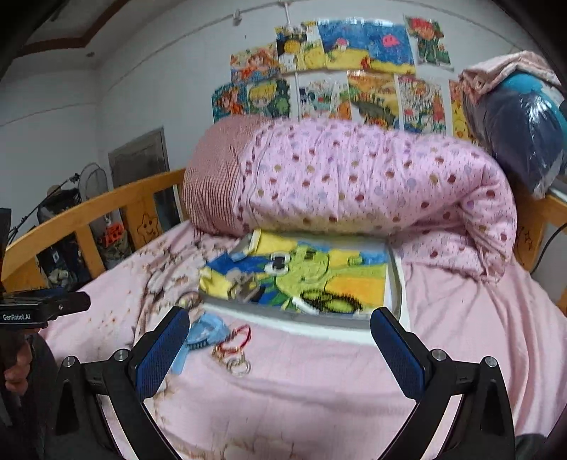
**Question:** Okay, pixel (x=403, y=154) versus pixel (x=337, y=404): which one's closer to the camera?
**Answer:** Pixel (x=337, y=404).

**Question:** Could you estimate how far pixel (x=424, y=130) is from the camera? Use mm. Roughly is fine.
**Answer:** About 820 millimeters.

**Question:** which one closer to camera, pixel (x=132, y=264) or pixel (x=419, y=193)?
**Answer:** Pixel (x=419, y=193).

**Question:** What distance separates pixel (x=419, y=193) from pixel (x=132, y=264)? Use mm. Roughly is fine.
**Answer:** About 664 millimeters.

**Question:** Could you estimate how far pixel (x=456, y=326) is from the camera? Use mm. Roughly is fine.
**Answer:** About 234 millimeters.

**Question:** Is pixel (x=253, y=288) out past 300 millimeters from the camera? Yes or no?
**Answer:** Yes.

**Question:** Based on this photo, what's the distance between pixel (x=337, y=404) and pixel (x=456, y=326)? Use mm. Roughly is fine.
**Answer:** About 216 millimeters.

